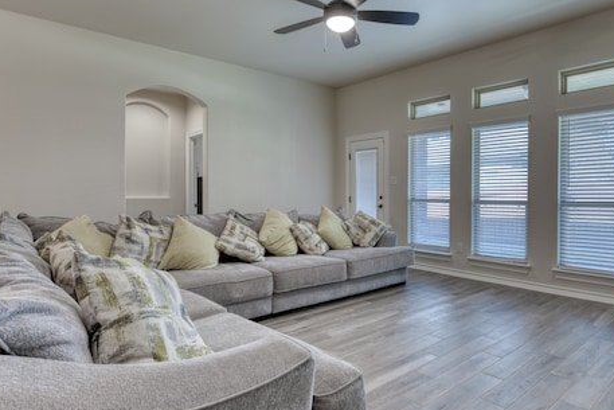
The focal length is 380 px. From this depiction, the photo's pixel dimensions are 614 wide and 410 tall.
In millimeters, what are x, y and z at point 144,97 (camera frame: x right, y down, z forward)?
(-3013, -2049, 7595)

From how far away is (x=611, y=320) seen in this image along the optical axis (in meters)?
3.11

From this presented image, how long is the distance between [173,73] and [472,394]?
5.05 m

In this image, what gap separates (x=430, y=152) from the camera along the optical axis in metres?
5.40

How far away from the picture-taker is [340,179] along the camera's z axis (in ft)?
22.7

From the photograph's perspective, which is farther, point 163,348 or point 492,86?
point 492,86

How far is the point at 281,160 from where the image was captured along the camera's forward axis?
6324 mm

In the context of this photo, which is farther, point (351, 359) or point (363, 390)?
point (351, 359)

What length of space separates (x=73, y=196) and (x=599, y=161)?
5.83 metres

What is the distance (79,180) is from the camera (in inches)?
188

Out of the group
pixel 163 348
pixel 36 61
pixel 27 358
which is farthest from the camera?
pixel 36 61

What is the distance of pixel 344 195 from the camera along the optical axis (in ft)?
22.5

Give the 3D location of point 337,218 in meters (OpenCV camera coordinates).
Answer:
(0.40, 0.16, 4.64)

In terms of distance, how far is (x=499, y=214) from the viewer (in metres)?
4.57

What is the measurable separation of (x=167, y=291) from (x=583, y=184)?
421cm

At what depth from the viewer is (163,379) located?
843mm

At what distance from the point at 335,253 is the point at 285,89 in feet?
10.9

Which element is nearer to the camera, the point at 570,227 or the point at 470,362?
the point at 470,362

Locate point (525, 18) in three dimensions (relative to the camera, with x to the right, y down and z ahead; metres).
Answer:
(2.37, -2.02, 3.80)

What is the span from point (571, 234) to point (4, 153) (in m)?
6.13

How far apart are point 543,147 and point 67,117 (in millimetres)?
5456

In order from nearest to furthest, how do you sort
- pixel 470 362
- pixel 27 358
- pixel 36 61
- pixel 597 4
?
pixel 27 358 → pixel 470 362 → pixel 597 4 → pixel 36 61

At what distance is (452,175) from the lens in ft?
16.6
